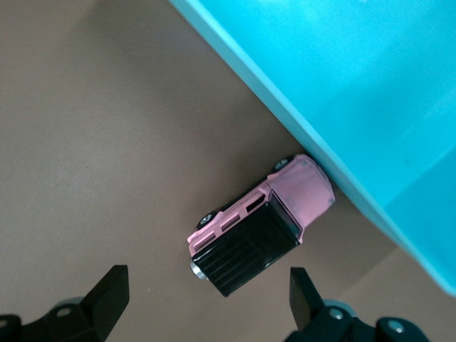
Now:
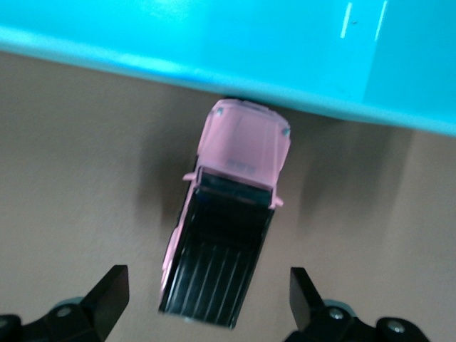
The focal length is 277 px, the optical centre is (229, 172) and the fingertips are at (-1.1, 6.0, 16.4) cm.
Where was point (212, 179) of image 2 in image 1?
[274, 201]
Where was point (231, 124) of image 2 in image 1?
[305, 176]
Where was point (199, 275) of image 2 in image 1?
[232, 253]
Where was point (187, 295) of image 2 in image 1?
[216, 260]
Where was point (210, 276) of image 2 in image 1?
[237, 257]
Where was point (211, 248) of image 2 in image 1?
[250, 241]
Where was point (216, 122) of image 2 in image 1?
[296, 168]
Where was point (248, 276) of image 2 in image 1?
[258, 271]
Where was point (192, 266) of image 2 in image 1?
[232, 245]
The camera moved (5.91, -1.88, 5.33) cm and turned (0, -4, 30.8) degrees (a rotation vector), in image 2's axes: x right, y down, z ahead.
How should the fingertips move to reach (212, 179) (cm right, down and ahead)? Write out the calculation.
In image 1: (274, 201)
Lens distortion: small
With the camera's turn undone = (274, 201) rotated by (0, 4, -30.8) degrees = (302, 169)
Parallax in x = 302 − 212 = 90 px
Pixels from centre = 302 − 229 = 73 px
Depth = (focal length × move right − pixels from centre × move ahead) / parallax = (277 × 5.91 − 73 × 5.33) / 90 = (1637.07 − 389.09) / 90 = 1247.98 / 90 = 13.9 cm
Right of the camera = (x − centre x) × depth / focal length = (212 − 229) × 13.9 / 277 = -0.9 cm
Down from the camera = (y − centre y) × depth / focal length = (179 − 172) × 13.9 / 277 = 0.4 cm
Offset = (right, down, depth) − fingertips = (-0.9, 0.4, 13.9) − (-1.1, 6.0, 16.4) = (0.2, -5.6, -2.5) cm
Between the fingers? no
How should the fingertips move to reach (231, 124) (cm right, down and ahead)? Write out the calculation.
In image 1: (305, 176)
Lens distortion: small
With the camera's turn undone = (305, 176) rotated by (0, 4, -30.8) degrees = (316, 131)
Parallax in x = 316 − 231 = 85 px
Pixels from centre = 316 − 229 = 87 px
Depth = (focal length × move right − pixels from centre × move ahead) / parallax = (277 × 5.91 − 87 × 5.33) / 85 = (1637.07 − 463.71) / 85 = 1173.36 / 85 = 13.8 cm
Right of the camera = (x − centre x) × depth / focal length = (231 − 229) × 13.8 / 277 = 0.1 cm
Down from the camera = (y − centre y) × depth / focal length = (124 − 172) × 13.8 / 277 = -2.4 cm
Offset = (right, down, depth) − fingertips = (0.1, -2.4, 13.8) − (-1.1, 6.0, 16.4) = (1.2, -8.4, -2.6) cm
Between the fingers? no
